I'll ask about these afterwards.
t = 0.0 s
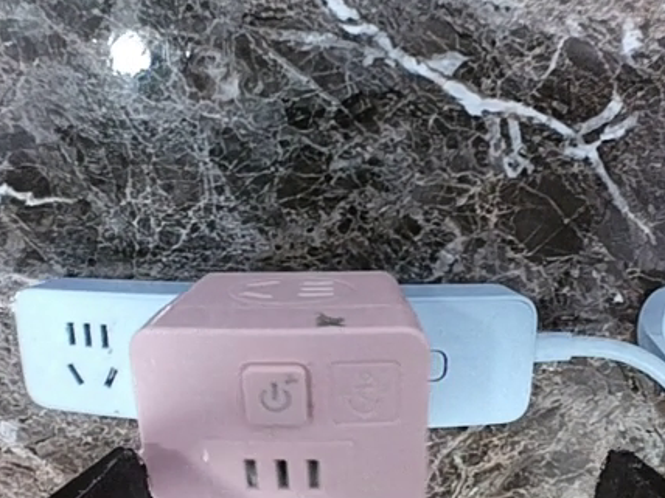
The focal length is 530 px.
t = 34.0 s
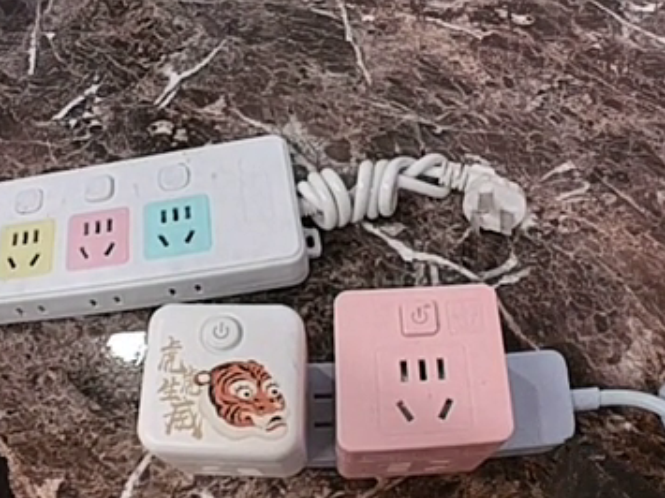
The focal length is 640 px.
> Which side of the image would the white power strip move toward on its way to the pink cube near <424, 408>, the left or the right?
right
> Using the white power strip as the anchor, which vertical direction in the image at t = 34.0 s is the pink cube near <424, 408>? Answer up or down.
down
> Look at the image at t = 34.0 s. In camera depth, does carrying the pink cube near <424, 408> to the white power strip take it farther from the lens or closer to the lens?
farther
